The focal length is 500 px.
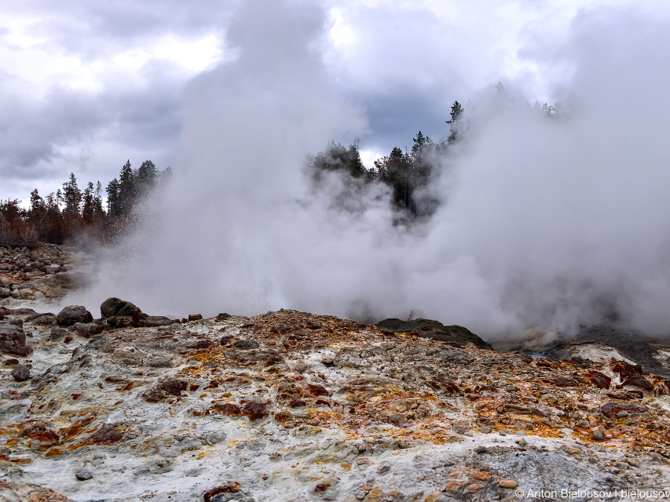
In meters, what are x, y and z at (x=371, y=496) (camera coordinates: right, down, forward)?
(0.33, 2.23, 4.53)

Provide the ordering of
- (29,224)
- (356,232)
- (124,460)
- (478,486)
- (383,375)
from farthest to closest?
1. (29,224)
2. (356,232)
3. (383,375)
4. (124,460)
5. (478,486)

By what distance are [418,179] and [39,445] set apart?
102 feet

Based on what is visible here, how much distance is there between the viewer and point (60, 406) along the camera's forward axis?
22.2 ft

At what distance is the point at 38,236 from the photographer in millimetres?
34069

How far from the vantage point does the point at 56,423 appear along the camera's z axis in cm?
633

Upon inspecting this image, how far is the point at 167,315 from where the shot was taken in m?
14.1

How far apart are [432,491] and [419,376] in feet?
11.3

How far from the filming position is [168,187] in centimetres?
1864

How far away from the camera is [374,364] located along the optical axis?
8.44m

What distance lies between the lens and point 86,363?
7.95 m

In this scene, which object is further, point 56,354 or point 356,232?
point 356,232

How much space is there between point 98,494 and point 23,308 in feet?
30.7

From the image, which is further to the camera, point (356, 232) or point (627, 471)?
point (356, 232)

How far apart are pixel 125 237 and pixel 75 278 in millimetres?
7677

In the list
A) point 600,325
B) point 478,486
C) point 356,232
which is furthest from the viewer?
point 356,232

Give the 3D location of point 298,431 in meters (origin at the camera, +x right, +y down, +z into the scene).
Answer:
(-0.44, 2.17, 5.99)

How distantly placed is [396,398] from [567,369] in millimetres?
3269

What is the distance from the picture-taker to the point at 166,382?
7.35m

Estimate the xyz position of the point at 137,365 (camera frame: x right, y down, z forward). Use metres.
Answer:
(-3.26, 1.89, 8.16)

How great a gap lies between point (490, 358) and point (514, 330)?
517cm

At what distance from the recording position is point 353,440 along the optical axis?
5601mm

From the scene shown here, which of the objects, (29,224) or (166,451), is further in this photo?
(29,224)
